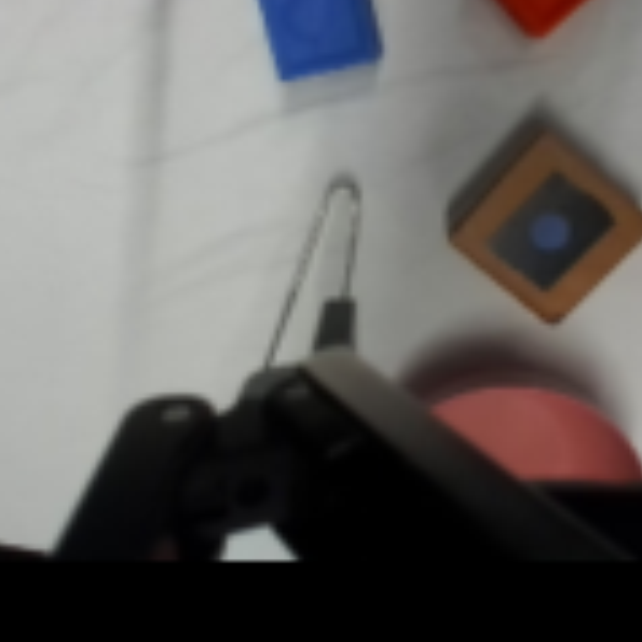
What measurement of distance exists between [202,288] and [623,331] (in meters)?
0.284

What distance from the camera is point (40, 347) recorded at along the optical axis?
0.493 meters

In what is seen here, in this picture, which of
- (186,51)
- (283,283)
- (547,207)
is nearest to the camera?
(547,207)

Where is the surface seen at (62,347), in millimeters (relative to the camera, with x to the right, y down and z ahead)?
(-179, 16, 490)

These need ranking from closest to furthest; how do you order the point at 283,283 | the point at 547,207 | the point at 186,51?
1. the point at 547,207
2. the point at 186,51
3. the point at 283,283

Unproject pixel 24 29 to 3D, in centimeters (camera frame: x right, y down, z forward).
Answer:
(-18.2, -18.0, 40.5)

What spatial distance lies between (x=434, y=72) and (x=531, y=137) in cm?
7.2

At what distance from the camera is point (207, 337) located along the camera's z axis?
46.9 cm

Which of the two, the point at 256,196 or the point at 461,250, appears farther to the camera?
the point at 256,196

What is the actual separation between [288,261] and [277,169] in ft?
0.203

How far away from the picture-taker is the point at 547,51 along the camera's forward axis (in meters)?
0.359

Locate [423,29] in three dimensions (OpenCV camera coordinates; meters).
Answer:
(0.060, -0.174, 0.366)

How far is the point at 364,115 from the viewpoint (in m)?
0.392

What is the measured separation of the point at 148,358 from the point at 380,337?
164mm

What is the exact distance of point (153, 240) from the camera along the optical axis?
1.465 feet

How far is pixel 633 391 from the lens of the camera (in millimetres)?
436

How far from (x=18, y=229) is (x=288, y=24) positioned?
24.1 centimetres

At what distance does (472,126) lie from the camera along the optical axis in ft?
1.259

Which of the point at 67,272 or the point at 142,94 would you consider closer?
the point at 142,94

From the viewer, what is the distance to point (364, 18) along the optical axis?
0.325 m

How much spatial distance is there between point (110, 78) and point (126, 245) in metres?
0.109

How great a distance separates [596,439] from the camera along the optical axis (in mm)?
431

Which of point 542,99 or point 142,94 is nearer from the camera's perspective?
point 542,99
